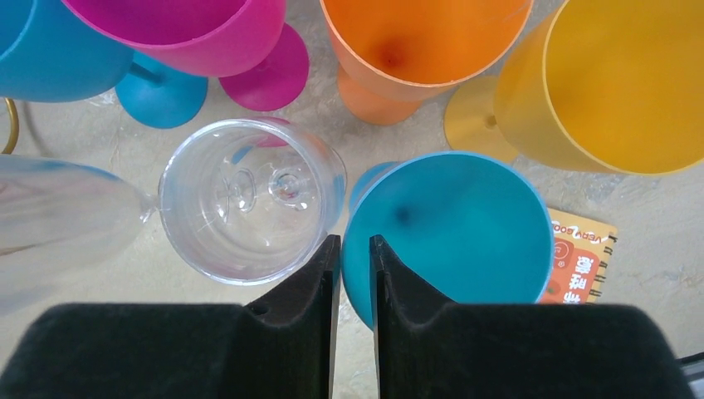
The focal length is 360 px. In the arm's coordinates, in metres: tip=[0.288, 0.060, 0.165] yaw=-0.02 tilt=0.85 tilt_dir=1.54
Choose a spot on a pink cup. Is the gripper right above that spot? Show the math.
Pink cup: pixel (213, 37)
Going straight down, the gripper lands at: (353, 214)
Offset right in the picture ~ -0.053 m
Offset up in the picture ~ 0.077 m
Picture right, in the arm's axes = (cos(yaw), sin(yaw)) = (cos(-0.02), sin(-0.02)) = (1.000, -0.020)
Picture up, in the arm's axes = (-sin(yaw), cos(yaw)) = (0.020, 1.000)
Move = offset right * picture right + offset up * picture up = -0.053 * (1.000, -0.020) + 0.077 * (0.020, 1.000) = (-0.051, 0.078) m
Target = tip + move = (0.288, 0.060) + (-0.051, 0.078) = (0.237, 0.138) m
Distance to move = sqrt((-0.051)**2 + 0.078**2) = 0.093 m
Lined up (within 0.02 m)? 0.093 >= 0.02, so no
